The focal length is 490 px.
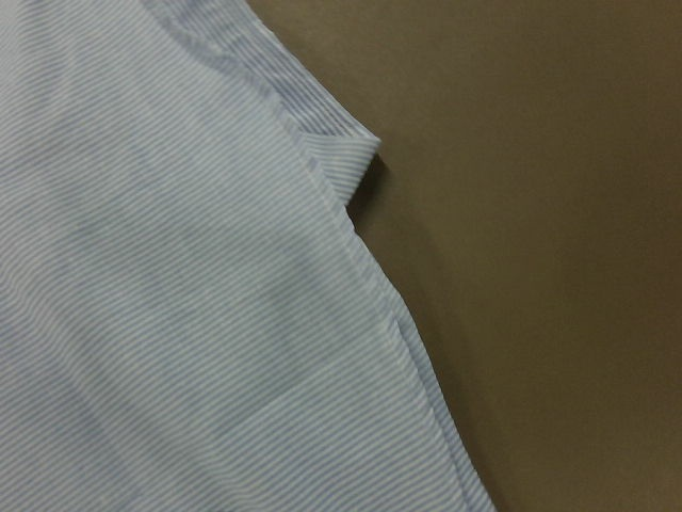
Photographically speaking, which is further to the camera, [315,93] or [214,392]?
[315,93]

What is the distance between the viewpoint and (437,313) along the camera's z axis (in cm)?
20.4

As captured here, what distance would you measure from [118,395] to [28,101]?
0.141m

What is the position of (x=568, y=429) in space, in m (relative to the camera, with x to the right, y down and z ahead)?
(0.089, 0.069, 0.193)

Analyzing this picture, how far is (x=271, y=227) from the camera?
20.0 cm

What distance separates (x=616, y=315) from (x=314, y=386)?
0.403 ft

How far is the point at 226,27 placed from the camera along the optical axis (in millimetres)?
228

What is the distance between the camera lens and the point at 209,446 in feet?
0.622

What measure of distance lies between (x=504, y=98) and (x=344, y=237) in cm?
9.2

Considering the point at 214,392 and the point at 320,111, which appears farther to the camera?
the point at 320,111

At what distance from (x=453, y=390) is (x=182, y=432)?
108 millimetres

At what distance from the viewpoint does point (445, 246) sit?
20.7 centimetres

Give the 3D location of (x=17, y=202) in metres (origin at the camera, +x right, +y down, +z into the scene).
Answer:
(-0.144, -0.023, 0.218)

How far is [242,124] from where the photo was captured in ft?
0.698

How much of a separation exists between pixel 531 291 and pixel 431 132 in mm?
79

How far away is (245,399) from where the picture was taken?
0.626 ft

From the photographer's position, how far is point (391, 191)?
0.696 feet

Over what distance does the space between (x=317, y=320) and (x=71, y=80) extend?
0.158 meters

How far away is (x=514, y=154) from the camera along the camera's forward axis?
208mm

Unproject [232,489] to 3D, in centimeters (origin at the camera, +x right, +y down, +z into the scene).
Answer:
(-4.2, 9.0, 18.8)
